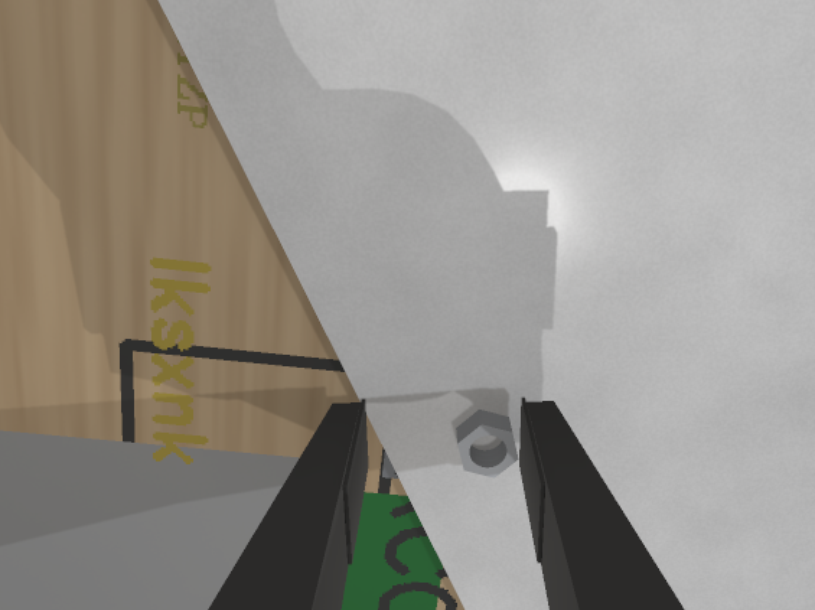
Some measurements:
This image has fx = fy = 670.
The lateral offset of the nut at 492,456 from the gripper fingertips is 0.5 inches to the right.
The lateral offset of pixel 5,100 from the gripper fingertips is 3.5 inches to the left.
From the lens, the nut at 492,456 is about 6.3 inches away.
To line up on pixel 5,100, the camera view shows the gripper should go up.
